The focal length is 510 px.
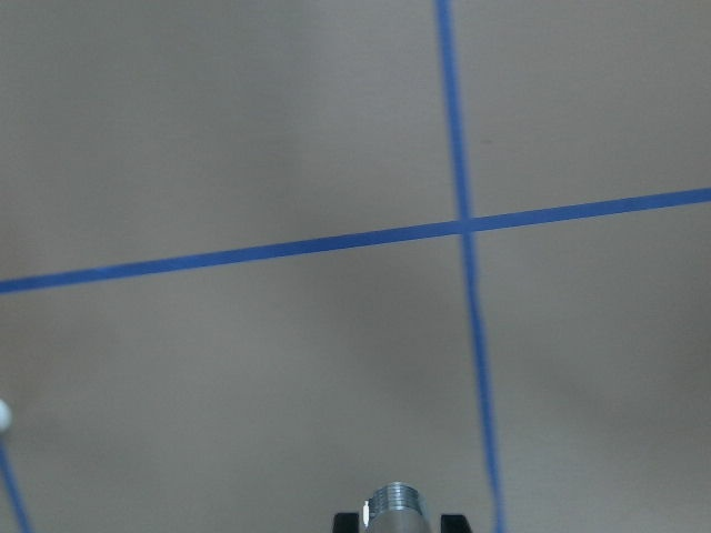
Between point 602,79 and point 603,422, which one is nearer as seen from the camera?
point 602,79

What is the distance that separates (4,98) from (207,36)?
149 millimetres

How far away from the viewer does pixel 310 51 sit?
34.5cm

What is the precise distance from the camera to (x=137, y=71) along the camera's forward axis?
0.35 metres

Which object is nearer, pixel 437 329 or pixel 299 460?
pixel 437 329

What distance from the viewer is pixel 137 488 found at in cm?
42.5

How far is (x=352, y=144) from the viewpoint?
1.179 feet

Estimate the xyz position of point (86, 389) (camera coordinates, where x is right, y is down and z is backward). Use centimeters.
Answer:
(-21.3, 9.9, -40.4)

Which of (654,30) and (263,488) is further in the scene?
(263,488)

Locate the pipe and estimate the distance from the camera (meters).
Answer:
[398, 508], 0.159 meters

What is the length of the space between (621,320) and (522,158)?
0.15 metres

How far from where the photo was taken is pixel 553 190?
1.202 feet

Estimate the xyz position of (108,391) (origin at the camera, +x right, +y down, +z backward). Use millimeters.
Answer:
(-196, 100, -405)

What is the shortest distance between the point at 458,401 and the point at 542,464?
9.2 cm

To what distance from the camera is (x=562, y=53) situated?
34.5cm

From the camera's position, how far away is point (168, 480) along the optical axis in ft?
1.39

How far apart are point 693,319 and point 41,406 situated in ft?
1.69

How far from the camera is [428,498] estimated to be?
0.42m
